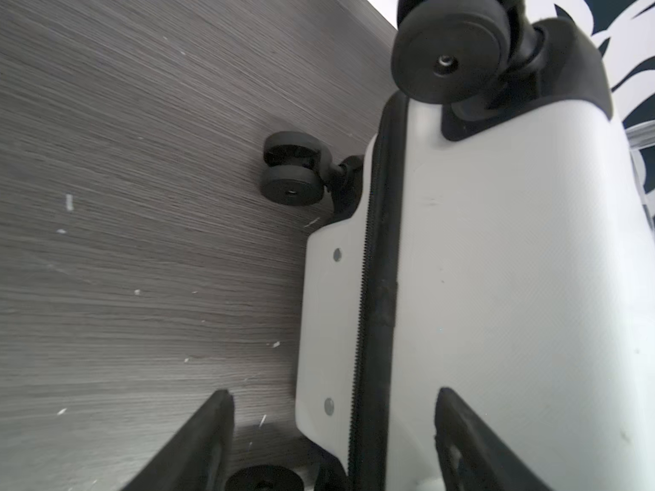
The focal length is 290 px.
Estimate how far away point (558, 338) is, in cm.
10.9
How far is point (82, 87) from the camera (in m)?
0.198
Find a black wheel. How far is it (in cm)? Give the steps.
Location: (291, 147)
Edges: (263, 146), (330, 155)
Size in pixels = √((330 − 263)² + (155 − 146)²) = 68 px
Actual size ≈ 5.7 cm
Depth = focal length × actual size / size in pixels = 290 × 5.7 / 68 = 24.3 cm
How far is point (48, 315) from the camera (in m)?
0.172
